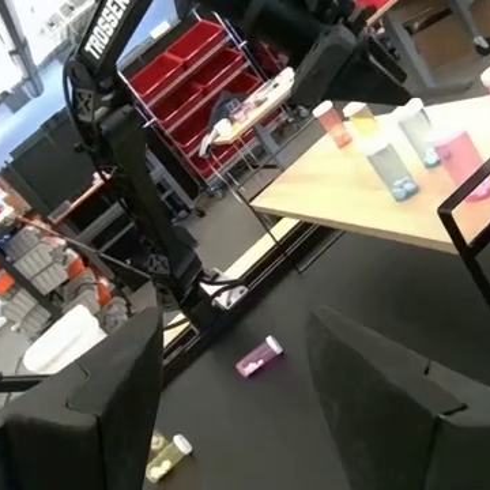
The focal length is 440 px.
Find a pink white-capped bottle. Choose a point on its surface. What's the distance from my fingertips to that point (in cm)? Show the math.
Where the fingertips would meet: pixel (233, 322), depth ≈ 10.9 cm
Pink white-capped bottle: pixel (268, 349), depth ≈ 59.5 cm
Forward = object depth − fingertip depth = 59.5 − 10.9 = 48.6 cm
Right of the fingertips ≈ 9.5 cm
Down from the fingertips ≈ 11.8 cm
Distance = √(forward² + right² + down²) = √(48.6² + 9.5² + 11.8²) = 50.9 cm
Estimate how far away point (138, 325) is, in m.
0.091
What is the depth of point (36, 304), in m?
2.618
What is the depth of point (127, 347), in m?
0.080
